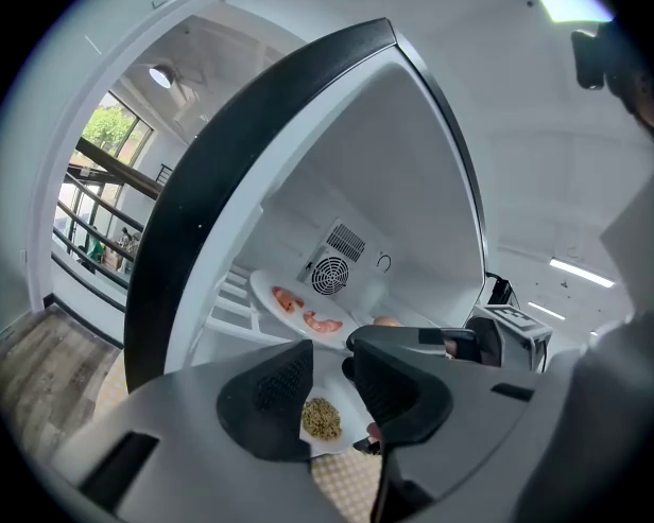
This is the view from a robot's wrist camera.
- How far apart, point to point, are the surface at (x=382, y=304) and the surface at (x=351, y=208)?
- 254 mm
- How far apart, point to point, are the surface at (x=371, y=175) and the surface at (x=408, y=253)?
- 230 mm
- How far apart, point to point, are the surface at (x=471, y=271) and the surface at (x=417, y=259)?
- 121 mm
- Next: the surface at (x=382, y=304) or the surface at (x=408, y=253), which is closer to the camera?
- The surface at (x=408, y=253)
- The surface at (x=351, y=208): more than 690 mm from the lens or not? (yes/no)
- No
- Measured from the camera, is the surface at (x=356, y=179) farther than the surface at (x=417, y=259)? (yes/no)
- No
- The surface at (x=471, y=271) is how far from the camera?
- 219 mm
